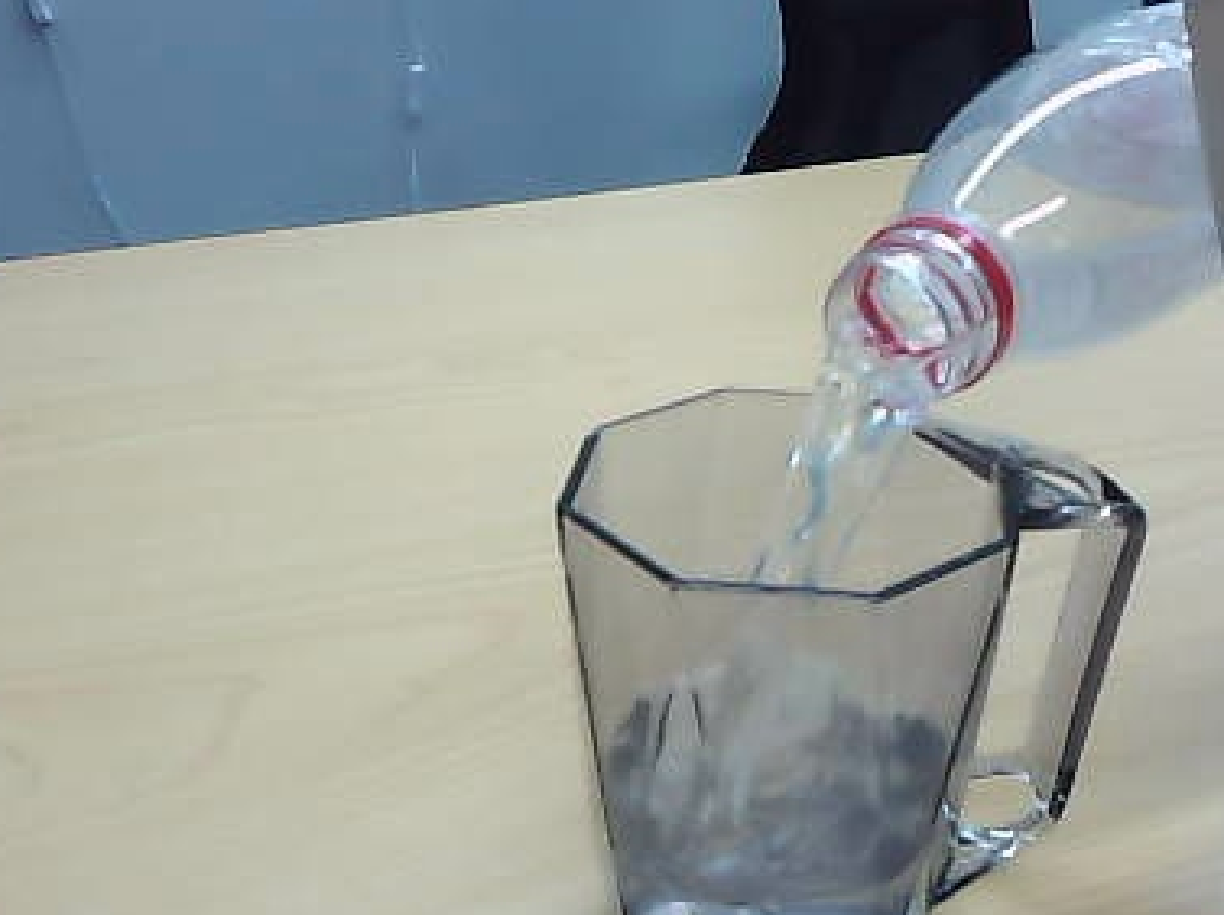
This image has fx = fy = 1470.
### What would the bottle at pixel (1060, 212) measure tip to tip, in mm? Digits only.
71

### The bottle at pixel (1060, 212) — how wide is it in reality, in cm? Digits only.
5.0

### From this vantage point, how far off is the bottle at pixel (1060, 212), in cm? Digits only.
26.7

